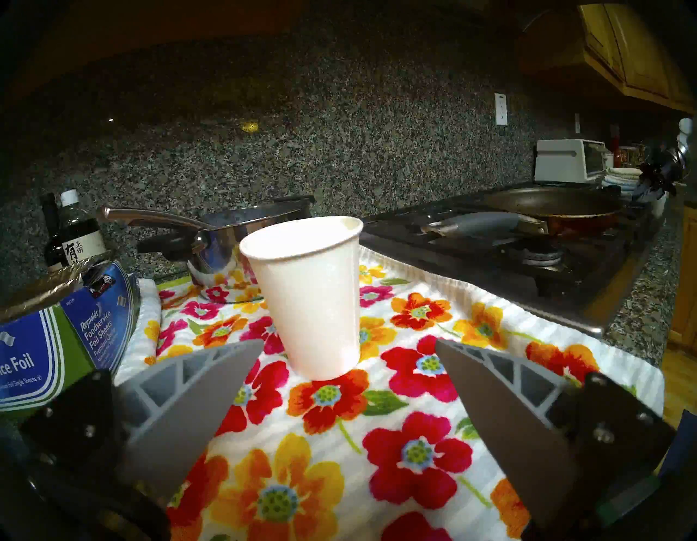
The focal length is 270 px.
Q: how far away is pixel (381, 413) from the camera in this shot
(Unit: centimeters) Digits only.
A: 15.7
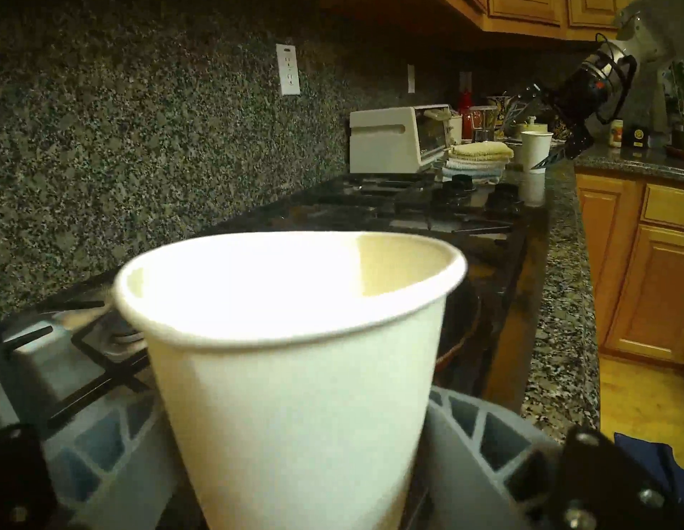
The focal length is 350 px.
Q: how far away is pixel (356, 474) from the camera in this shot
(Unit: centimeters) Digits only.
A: 6.7
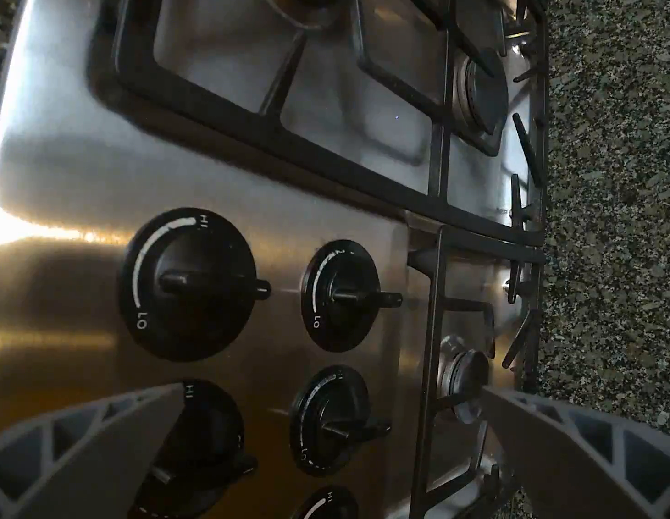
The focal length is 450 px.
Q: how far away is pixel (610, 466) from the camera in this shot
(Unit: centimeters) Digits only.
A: 6.6
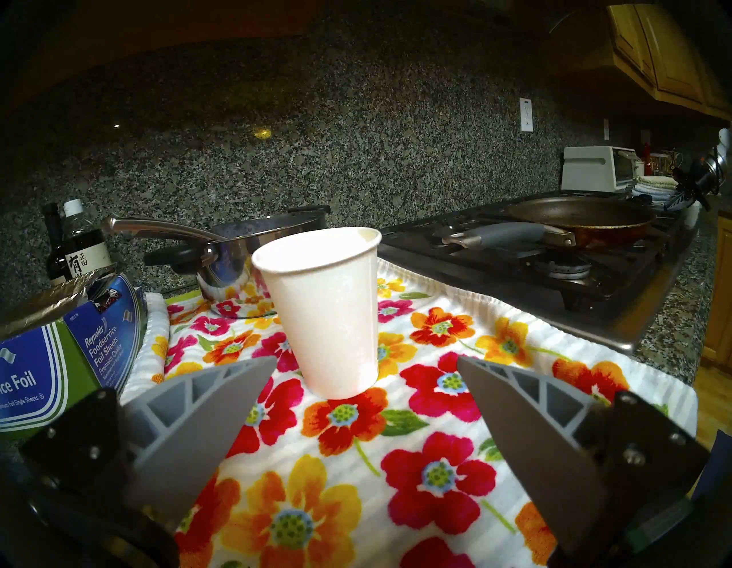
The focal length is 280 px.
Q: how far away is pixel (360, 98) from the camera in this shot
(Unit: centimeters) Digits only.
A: 58.8
